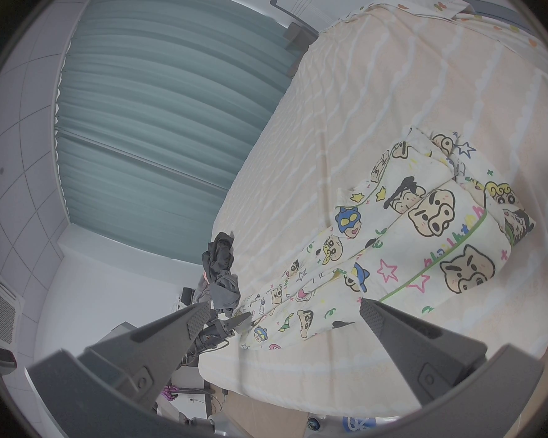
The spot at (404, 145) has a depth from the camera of 0.13 meters.
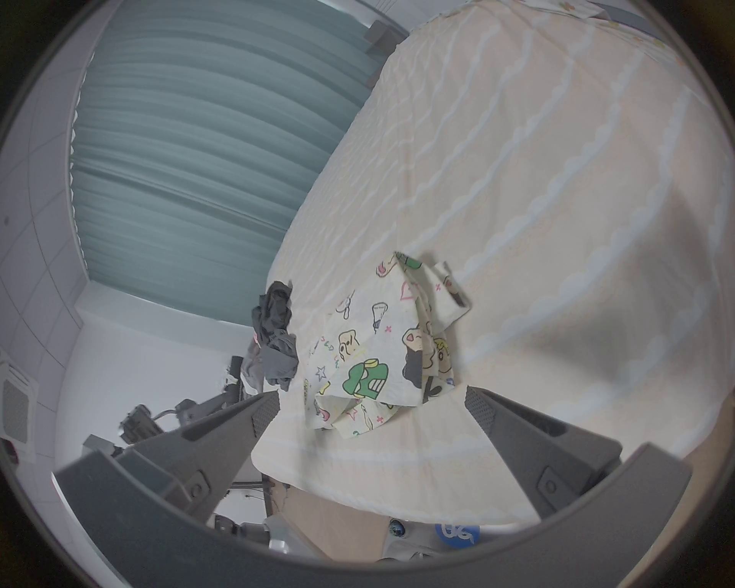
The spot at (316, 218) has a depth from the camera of 0.78 meters.
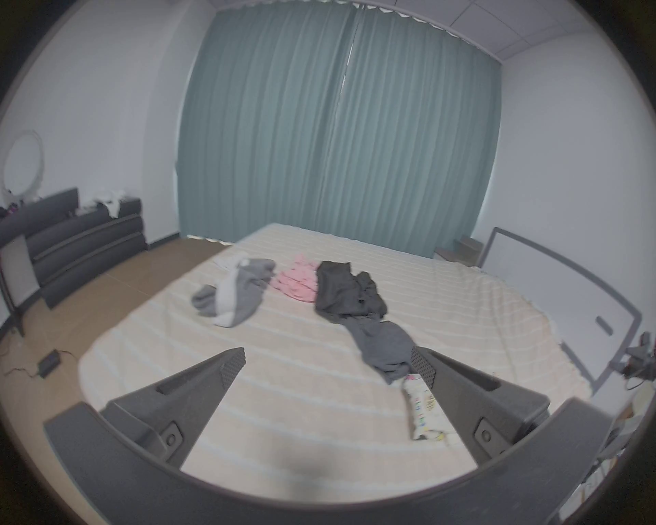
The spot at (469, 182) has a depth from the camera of 1.41 meters.
